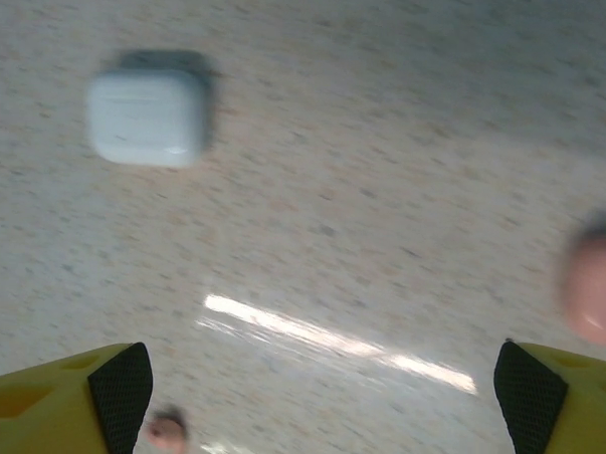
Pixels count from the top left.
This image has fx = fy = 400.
### If the gripper travels 0.1 m the way it's pointing, do its fingertips pass the point level with the pink case near (601, 287)?
[a] No
[b] Yes
[b] Yes

### in this photo, which way does the white case near (147, 118) have to slide to end up at the pink case near (601, 287): right or left?
[a] right
[b] left
[a] right

### Select down or up: on screen, which way is the pink case near (601, 287) from the white case near (147, 118)?
[a] up
[b] down
[b] down

